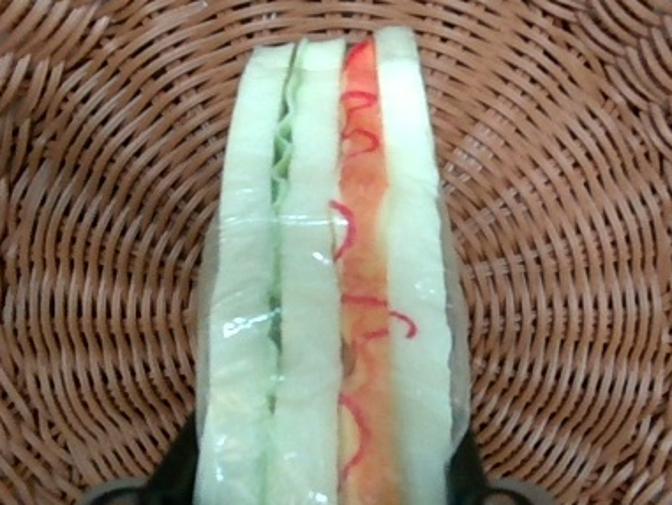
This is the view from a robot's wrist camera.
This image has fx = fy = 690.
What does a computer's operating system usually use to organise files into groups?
Folders, or directories

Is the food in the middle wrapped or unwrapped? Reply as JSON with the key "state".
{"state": "wrapped"}

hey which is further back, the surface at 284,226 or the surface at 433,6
The surface at 433,6.

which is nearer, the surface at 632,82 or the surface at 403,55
The surface at 403,55.

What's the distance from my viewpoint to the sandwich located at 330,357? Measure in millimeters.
138 millimeters.

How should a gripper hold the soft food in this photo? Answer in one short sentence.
Grip it gently from both sides so the bread isn't squashed.

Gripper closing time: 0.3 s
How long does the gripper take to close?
0.3 s

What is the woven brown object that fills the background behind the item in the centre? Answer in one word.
Basket

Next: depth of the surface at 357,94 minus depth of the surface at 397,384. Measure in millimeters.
27 millimeters.

